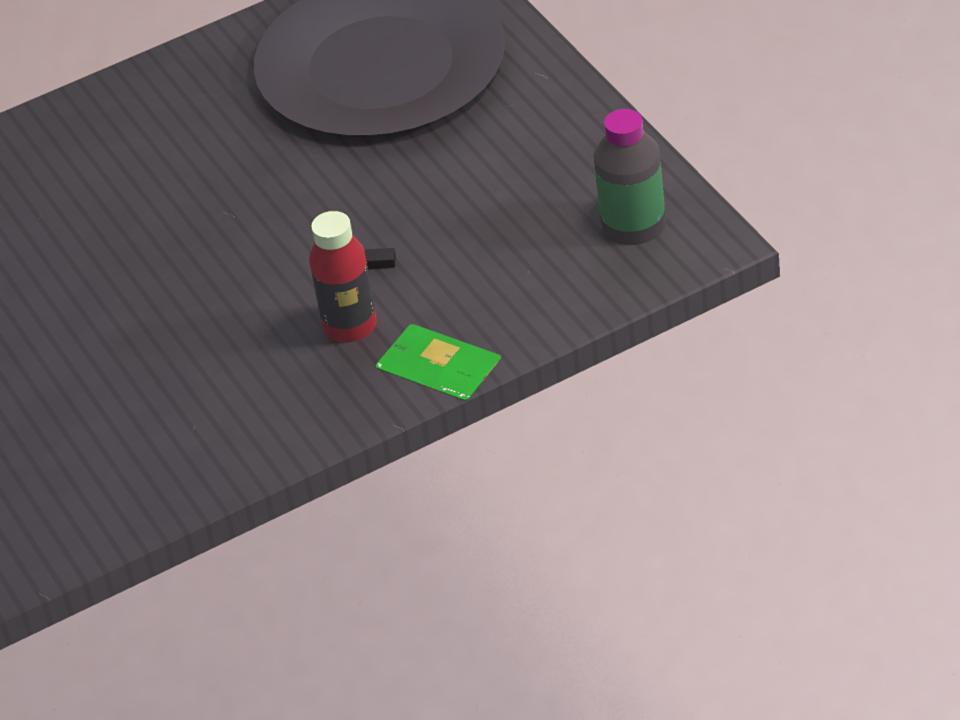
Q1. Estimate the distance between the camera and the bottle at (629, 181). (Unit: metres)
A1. 2.54 m

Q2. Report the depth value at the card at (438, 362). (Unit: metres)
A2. 2.52 m

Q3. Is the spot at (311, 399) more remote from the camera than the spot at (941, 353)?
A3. no

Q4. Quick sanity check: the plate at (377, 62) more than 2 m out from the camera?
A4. yes

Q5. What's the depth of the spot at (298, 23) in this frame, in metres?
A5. 2.82 m

